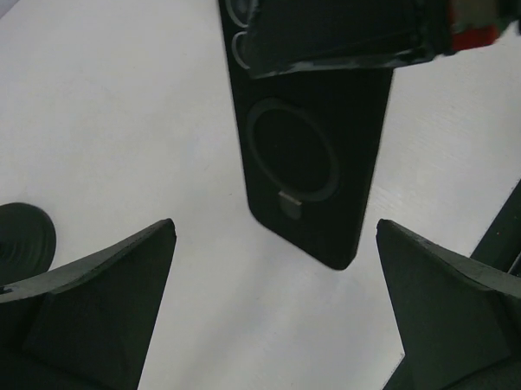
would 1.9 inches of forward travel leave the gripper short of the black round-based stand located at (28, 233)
yes
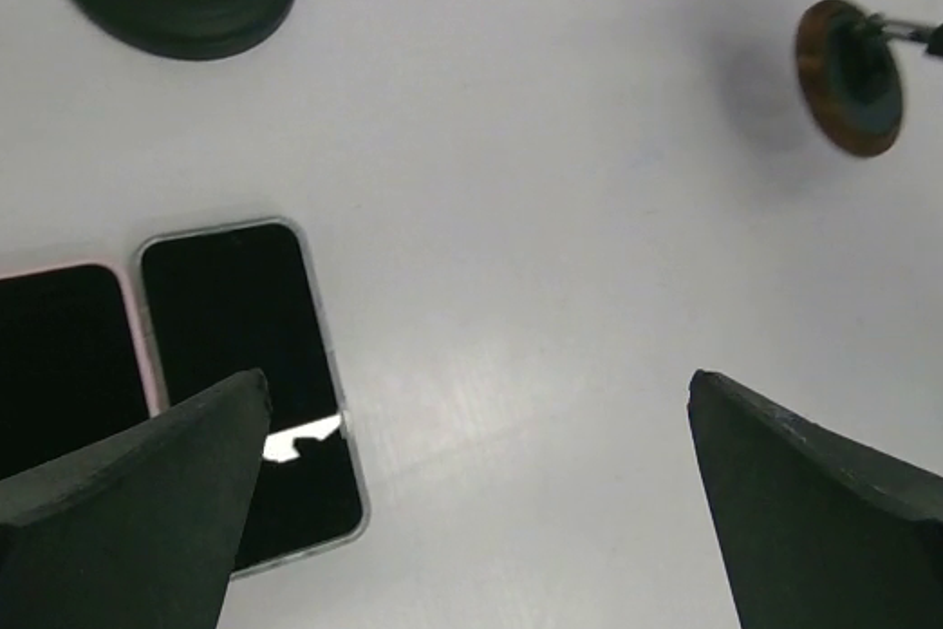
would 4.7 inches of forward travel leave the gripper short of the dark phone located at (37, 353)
no
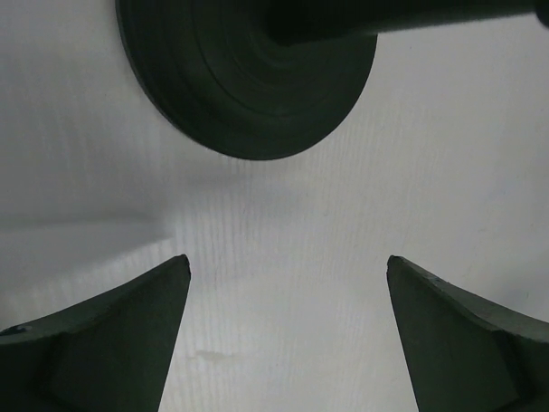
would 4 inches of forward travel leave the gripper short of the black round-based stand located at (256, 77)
no
